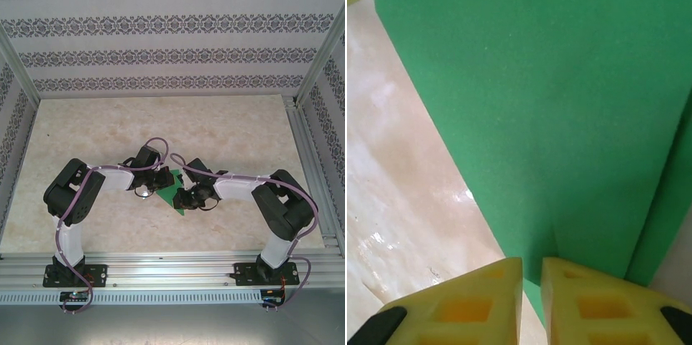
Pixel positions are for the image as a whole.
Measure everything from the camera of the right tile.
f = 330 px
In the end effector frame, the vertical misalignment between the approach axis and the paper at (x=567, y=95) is 5.2 cm up.
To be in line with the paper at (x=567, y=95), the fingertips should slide 0.7 cm to the right.
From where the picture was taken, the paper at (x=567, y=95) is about 7.2 cm away.
